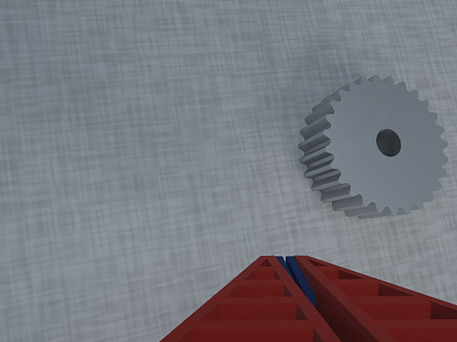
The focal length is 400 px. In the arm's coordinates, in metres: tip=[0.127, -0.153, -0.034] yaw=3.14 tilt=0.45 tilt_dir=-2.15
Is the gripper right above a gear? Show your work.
Gear: pixel (357, 157)
Where the gripper would land: (252, 265)
Offset right in the image: about 0.032 m
Offset up in the image: about 0.036 m
Image right, in the arm's axes = (cos(yaw), sin(yaw)) = (cos(3.14), sin(3.14)) = (-1.000, 0.002)
Image up, in the arm's axes = (-sin(yaw), cos(yaw)) = (-0.002, -1.000)
Move = offset right * image right + offset up * image up = 0.032 * (-1.000, 0.002) + 0.036 * (-0.002, -1.000) = (-0.032, -0.036) m
New position = tip + move = (0.127, -0.153) + (-0.032, -0.036) = (0.095, -0.189) m
Distance to move = sqrt((-0.032)^2 + (-0.036)^2) = 0.048 m
Lined up (within 0.02 m)? 0.048 >= 0.02, so no
